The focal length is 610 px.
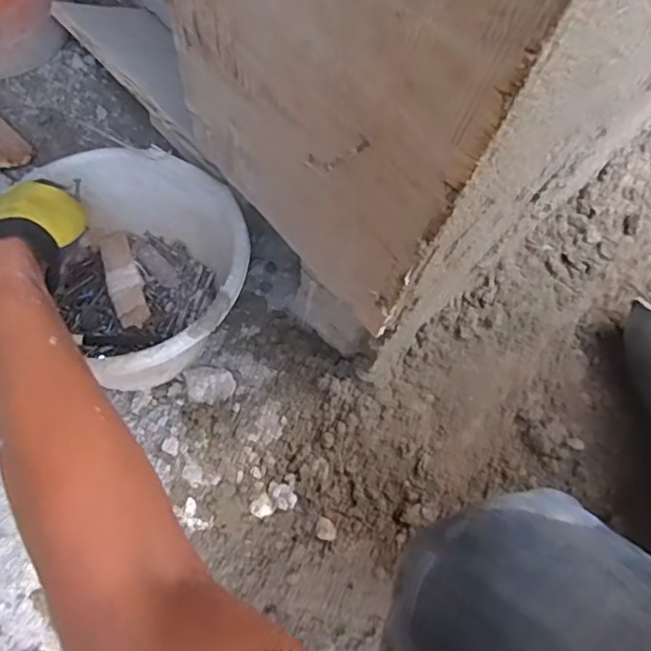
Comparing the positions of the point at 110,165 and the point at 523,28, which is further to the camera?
the point at 110,165

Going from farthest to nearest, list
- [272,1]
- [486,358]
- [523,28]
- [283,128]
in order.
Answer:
[486,358] > [283,128] > [272,1] > [523,28]

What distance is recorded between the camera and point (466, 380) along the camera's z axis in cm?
65.0

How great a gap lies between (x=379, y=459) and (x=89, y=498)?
386 mm

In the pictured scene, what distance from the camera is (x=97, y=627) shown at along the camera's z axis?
251mm

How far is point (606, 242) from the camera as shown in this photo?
2.446ft

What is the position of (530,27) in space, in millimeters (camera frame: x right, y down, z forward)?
(60, -89, 181)

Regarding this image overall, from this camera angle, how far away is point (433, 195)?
283 mm

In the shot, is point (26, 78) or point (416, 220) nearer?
point (416, 220)

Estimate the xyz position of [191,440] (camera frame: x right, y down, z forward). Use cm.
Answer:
(-13.6, 11.3, 61.7)

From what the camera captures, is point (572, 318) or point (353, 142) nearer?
point (353, 142)

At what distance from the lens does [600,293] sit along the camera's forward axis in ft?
2.351

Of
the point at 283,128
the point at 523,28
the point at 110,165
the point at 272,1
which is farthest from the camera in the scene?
the point at 110,165

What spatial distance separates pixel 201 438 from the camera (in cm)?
61.9

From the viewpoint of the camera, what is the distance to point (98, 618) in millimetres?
252

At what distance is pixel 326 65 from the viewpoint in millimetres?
278

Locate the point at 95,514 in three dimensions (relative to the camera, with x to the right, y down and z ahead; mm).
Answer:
(-105, 85, 278)

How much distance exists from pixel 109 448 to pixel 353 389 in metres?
0.348

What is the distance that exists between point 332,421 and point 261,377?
0.085 metres

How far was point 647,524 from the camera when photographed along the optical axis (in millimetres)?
648

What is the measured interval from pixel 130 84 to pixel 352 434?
1.516ft

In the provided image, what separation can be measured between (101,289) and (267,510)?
280mm

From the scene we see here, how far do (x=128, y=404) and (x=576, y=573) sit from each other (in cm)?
46.1
